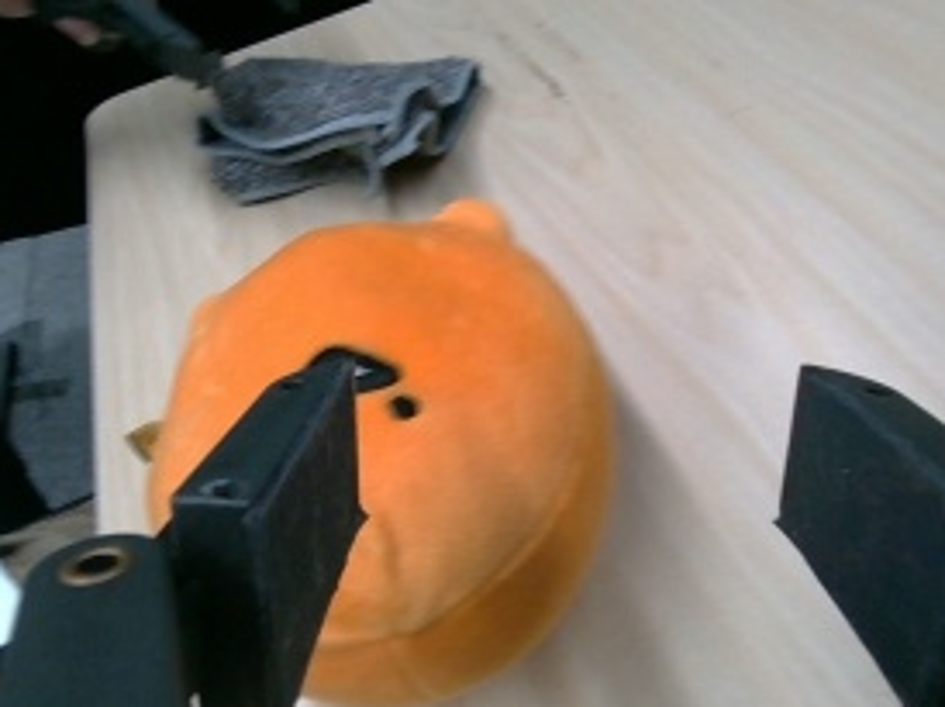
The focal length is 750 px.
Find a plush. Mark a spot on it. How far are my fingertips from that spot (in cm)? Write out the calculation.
Where the fingertips would meet: pixel (559, 402), depth ≈ 11.2 cm
Plush: pixel (439, 412), depth ≈ 16.1 cm
Ahead = object depth − fingertip depth = 16.1 − 11.2 = 4.9 cm
Right of the fingertips ≈ -2.2 cm
Down from the fingertips ≈ 0.5 cm
Straight-line distance = √(ahead² + right² + down²) = √(4.9² + (-2.2)² + 0.5²) = 5.4 cm
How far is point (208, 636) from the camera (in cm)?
7.0
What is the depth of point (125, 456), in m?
0.300
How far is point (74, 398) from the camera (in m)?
1.321
